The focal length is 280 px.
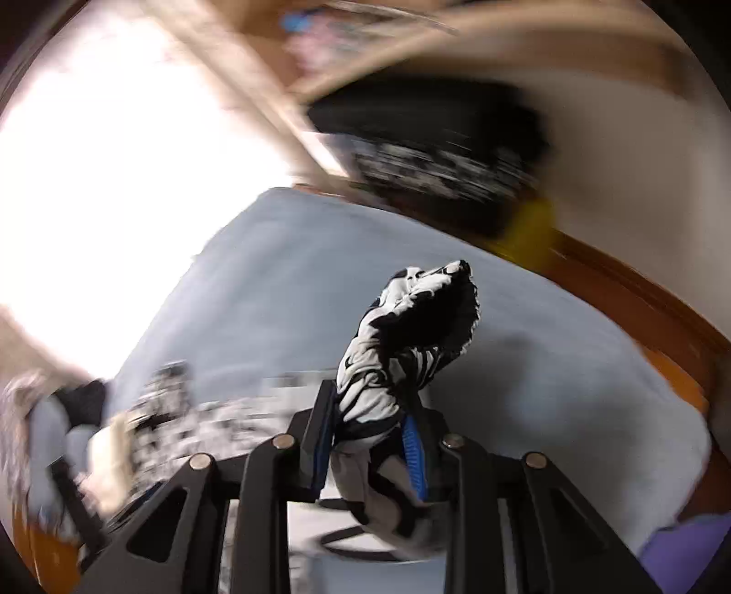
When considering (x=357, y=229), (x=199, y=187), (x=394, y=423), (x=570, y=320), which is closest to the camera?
(x=394, y=423)

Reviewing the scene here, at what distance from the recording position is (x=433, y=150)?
0.608m

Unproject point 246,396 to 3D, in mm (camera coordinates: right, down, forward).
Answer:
(-196, 136, 414)

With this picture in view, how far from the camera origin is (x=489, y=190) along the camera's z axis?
0.565m

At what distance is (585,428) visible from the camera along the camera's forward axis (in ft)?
0.536

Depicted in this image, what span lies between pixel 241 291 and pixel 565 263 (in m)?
1.038

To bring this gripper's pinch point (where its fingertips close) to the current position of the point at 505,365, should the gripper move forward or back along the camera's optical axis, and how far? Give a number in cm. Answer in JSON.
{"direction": "forward", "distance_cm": 11.0}

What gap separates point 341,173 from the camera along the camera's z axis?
1.101 m

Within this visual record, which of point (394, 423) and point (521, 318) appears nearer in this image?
point (394, 423)

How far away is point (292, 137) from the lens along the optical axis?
3.199 ft

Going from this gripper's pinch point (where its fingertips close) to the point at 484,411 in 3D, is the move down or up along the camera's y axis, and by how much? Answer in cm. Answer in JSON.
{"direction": "down", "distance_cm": 5.2}

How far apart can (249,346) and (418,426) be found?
468 mm

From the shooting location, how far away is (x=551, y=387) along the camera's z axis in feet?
0.661

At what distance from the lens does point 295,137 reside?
38.64 inches

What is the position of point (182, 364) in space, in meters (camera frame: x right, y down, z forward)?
(-0.479, 0.134, 0.605)

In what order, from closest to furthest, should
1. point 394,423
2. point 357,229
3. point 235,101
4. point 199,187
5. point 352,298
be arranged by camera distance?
point 394,423
point 352,298
point 357,229
point 235,101
point 199,187

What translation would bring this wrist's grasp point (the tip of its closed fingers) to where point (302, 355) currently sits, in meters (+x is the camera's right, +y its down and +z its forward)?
(-0.094, 0.025, 0.268)

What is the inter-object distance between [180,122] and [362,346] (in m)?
1.346

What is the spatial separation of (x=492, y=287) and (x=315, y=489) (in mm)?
292

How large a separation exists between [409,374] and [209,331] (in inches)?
25.52

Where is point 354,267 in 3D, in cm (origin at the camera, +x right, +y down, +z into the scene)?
(-1.8, -7.4, 44.9)

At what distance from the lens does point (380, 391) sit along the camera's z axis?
0.101 m

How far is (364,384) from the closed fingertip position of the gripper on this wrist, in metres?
0.027

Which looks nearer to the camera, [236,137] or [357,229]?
[357,229]

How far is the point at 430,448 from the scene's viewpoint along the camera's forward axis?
0.077 metres

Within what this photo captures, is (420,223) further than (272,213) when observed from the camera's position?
No

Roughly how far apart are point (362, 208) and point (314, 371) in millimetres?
364
